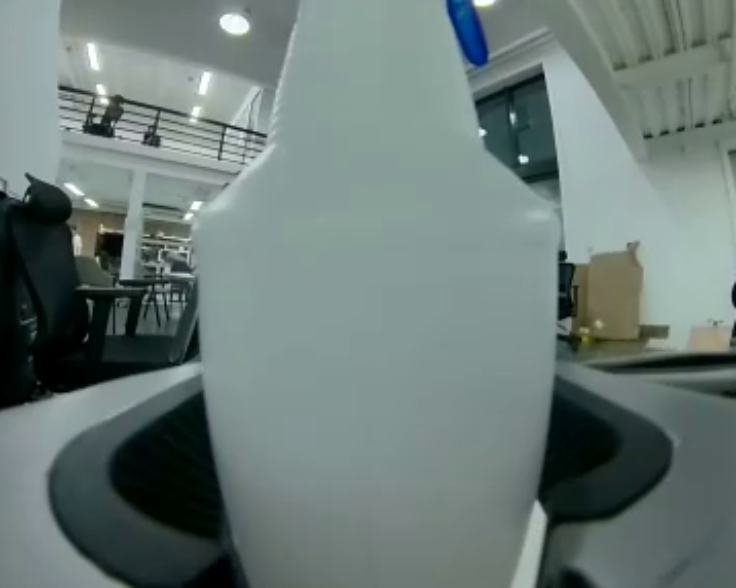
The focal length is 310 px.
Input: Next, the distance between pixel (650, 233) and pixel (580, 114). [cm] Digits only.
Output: 197.3
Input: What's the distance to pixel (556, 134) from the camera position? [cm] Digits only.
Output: 375.1
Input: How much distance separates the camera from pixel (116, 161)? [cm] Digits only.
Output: 383.6
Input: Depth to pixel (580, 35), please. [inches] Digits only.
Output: 47.2
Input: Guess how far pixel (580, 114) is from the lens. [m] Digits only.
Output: 3.401
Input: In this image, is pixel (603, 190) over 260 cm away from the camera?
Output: Yes.
